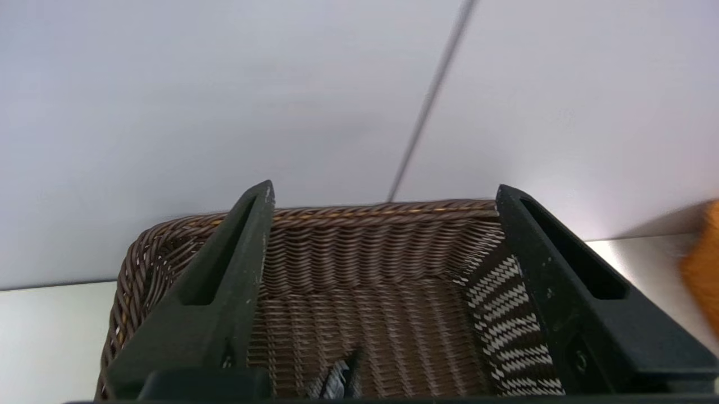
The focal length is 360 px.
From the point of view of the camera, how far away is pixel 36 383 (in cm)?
27.8

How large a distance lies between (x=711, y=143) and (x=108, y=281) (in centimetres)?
53.4

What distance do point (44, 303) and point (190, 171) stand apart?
0.212 metres

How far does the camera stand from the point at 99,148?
7.87 inches

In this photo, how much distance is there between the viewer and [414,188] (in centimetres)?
28.9

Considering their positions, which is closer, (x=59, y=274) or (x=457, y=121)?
(x=457, y=121)

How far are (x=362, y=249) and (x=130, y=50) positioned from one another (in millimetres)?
211

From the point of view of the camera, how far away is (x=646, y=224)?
0.428 m

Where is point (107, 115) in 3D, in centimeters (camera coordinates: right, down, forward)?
(-12.8, -4.5, 18.3)

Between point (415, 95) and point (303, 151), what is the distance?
0.079 metres

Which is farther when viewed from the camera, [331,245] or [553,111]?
[331,245]

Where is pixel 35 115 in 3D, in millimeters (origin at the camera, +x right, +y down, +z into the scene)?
(-159, -43, 175)

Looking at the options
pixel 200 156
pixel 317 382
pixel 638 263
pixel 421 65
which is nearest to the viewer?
pixel 421 65

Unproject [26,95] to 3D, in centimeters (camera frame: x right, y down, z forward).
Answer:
(-15.4, -5.0, 16.6)

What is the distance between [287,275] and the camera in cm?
31.5

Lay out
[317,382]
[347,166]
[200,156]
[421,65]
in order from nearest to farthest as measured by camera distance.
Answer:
1. [421,65]
2. [200,156]
3. [347,166]
4. [317,382]

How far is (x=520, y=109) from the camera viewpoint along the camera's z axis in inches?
8.97

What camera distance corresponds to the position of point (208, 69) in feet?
0.560

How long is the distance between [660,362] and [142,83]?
0.208 meters

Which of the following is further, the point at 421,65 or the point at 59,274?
the point at 59,274

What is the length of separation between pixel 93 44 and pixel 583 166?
33.4 centimetres

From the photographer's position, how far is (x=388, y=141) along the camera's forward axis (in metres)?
0.237

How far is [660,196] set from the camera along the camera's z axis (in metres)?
0.368
